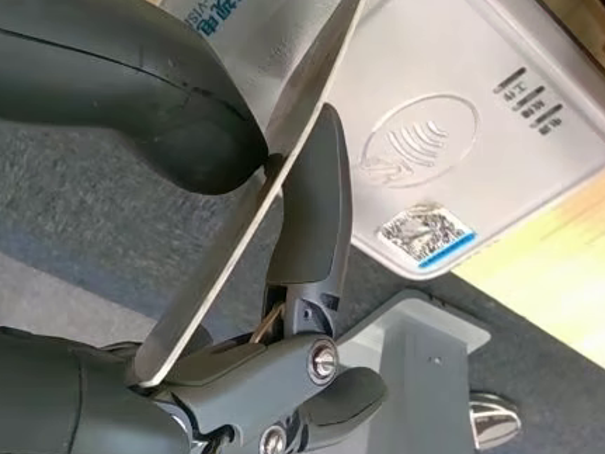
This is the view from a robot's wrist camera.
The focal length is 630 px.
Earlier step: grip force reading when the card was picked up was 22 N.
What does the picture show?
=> A dark robotic hand gripping a thin card next to a white contactless card reader.
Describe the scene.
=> A dark grey robotic hand holds a thin card, seen nearly edge-on, between its fingers. Beside it is a white card reader with a contactless symbol and a QR code sticker, next to a light wooden surface. Below are a dark grey carpet and a grey object with a shiny metal piece near it.
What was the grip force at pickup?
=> The grip force at pickup was 22 N.
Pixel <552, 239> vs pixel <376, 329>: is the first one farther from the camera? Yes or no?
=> no
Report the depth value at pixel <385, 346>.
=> 164.0 cm
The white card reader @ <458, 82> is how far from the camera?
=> 16.8 cm
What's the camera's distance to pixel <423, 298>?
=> 158.3 cm
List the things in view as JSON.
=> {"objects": ["robotic hand", "thin card", "white card reader", "QR code sticker", "light wooden surface", "dark grey carpet", "grey object", "shiny metal piece"]}
